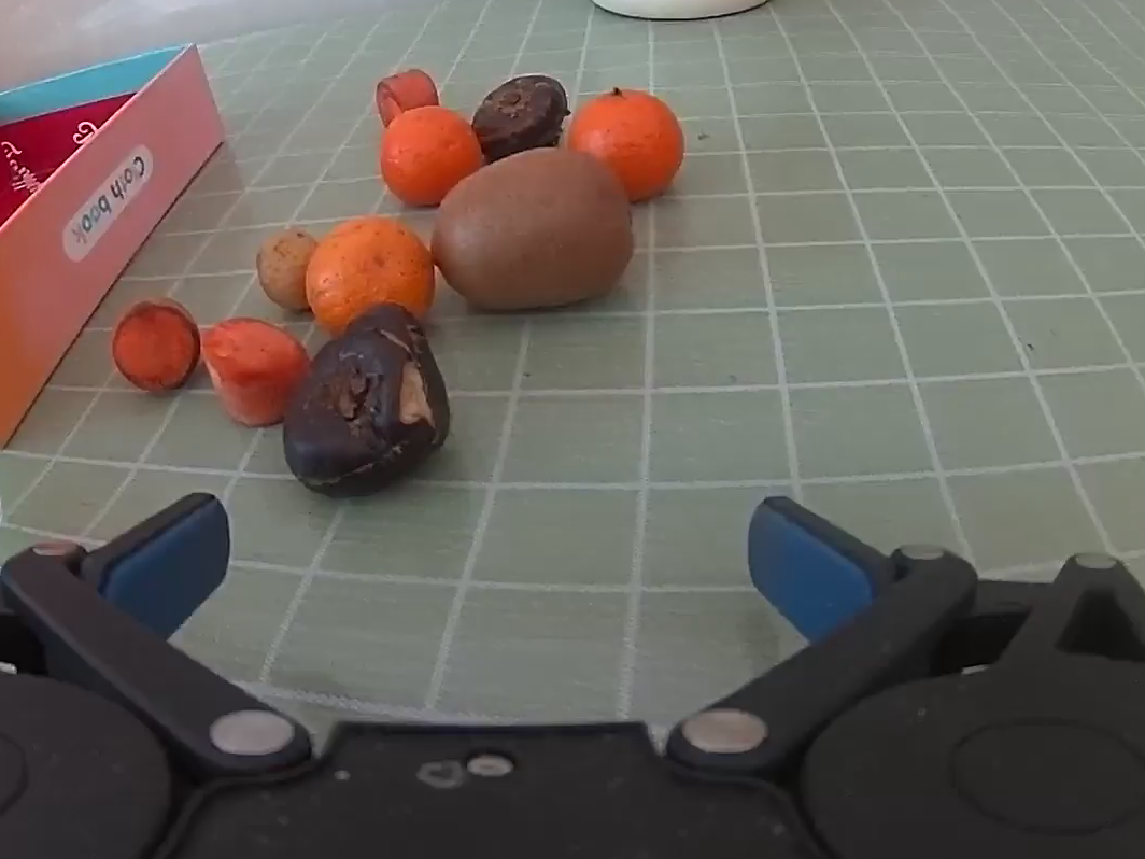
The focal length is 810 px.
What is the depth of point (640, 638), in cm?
15.0
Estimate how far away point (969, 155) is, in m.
0.272
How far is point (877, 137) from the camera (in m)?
0.292
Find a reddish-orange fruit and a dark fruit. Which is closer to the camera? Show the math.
Reddish-orange fruit: at (626, 128), depth ≈ 26.5 cm
Dark fruit: at (369, 410), depth ≈ 18.6 cm
Depths: 18.6 < 26.5
Closer to the camera: dark fruit
